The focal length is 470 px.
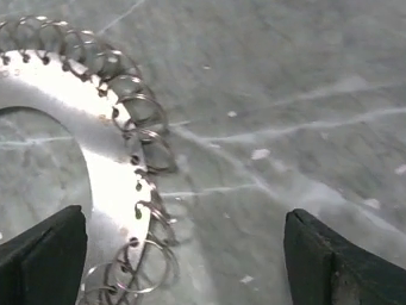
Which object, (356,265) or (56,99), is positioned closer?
(356,265)

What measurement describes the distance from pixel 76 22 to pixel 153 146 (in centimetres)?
7.2

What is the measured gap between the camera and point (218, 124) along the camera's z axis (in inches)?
7.56

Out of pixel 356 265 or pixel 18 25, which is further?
pixel 18 25

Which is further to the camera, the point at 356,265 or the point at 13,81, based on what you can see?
the point at 13,81

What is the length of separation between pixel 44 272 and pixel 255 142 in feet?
0.32

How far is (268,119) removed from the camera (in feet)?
0.61

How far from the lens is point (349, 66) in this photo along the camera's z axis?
0.18 m

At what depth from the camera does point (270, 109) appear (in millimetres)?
185

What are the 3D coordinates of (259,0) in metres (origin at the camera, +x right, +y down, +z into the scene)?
(0.023, -0.062, 0.191)

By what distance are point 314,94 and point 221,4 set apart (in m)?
0.06

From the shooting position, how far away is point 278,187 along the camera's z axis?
0.18 metres

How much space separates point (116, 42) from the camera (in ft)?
0.69

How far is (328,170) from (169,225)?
0.07 meters

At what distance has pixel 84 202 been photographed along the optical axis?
0.684 feet

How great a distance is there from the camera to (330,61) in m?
0.18

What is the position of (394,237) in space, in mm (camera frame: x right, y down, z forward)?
(68, 30, 166)

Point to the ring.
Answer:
(51, 91)
